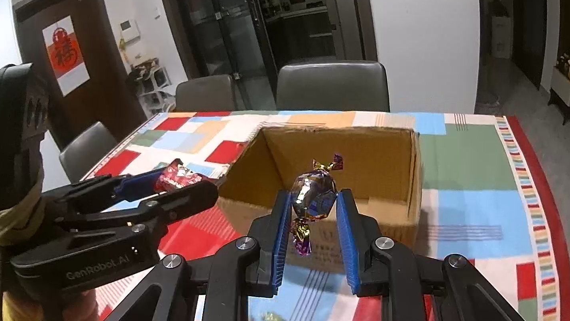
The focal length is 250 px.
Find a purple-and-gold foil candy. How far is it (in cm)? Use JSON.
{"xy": [313, 193], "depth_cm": 11.5}
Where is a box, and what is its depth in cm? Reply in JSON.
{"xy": [382, 164], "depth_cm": 34.6}
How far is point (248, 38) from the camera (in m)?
1.660
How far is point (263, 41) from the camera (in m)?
1.591
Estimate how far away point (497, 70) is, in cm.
229.0
